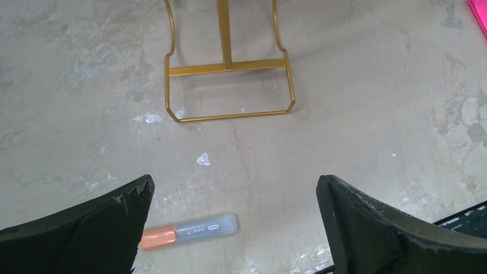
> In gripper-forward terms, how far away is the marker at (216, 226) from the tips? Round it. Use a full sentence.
Counting only the direction the gripper points, the marker at (216, 226) is ahead of the jaw tips by 6 centimeters.
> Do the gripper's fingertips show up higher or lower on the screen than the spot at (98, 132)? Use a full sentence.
In the 2D image, the gripper's fingertips appear lower than the spot at (98, 132).
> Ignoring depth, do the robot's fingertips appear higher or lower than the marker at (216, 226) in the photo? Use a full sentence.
In the photo, the robot's fingertips appear higher than the marker at (216, 226).
